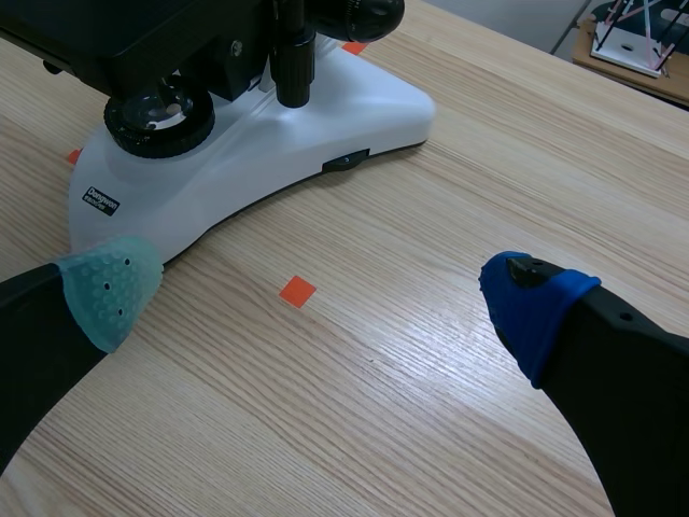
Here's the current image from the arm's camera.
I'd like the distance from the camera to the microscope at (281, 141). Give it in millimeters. 292 mm
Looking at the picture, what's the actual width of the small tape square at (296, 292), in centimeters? 1.9 cm
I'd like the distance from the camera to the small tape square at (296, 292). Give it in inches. 11.8 in
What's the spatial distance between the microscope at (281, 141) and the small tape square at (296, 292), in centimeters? 10.6 cm
